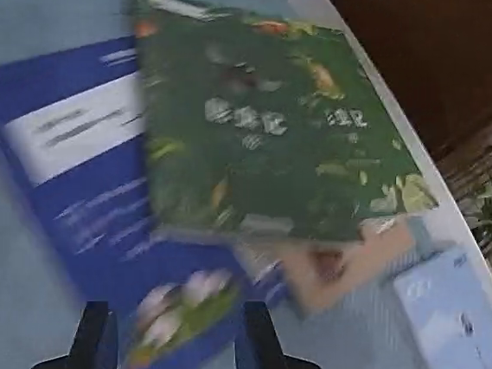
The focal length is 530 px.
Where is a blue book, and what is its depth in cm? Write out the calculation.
Pixel: (64, 116)
Opposite edges: (36, 57), (220, 351)
Size in the image = √((220 - 36)² + (351 - 57)²) = 347 px
True size ≈ 22.4 cm
Depth = focal length · true size / size in the image = 530 · 22.4 / 347 = 34.2 cm
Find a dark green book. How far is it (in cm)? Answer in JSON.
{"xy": [271, 136], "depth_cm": 40.2}
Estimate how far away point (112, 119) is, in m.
0.351
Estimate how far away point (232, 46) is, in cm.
43.8
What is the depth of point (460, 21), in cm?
54.3
